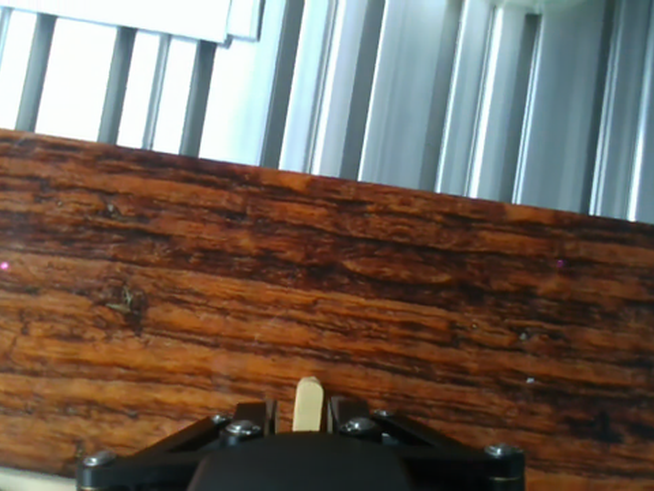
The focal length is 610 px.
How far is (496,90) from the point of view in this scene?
1.008ft

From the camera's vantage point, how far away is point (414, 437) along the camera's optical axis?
0.14m

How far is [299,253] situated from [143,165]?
8.5cm

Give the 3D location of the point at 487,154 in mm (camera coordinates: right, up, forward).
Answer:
(79, 45, 305)

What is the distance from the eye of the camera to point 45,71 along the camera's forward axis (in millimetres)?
295

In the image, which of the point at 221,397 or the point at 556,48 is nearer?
the point at 221,397

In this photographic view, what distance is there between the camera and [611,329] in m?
0.30

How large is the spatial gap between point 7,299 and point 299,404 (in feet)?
0.47

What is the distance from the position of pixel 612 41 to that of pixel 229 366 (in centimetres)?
24.8

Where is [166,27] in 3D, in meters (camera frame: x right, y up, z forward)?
(-0.078, 0.106, 0.298)

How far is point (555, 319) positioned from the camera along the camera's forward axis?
29.9 cm

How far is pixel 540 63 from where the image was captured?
0.31 meters

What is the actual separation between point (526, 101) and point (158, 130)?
7.14 inches

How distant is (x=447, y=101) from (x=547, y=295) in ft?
0.35

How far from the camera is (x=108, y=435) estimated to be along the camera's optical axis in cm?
28.4

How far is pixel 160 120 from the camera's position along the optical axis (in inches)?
11.68

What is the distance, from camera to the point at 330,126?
301 millimetres

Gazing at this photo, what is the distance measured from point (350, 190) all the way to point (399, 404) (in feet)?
0.34

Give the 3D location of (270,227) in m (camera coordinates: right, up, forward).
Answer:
(-0.027, 0.009, 0.294)
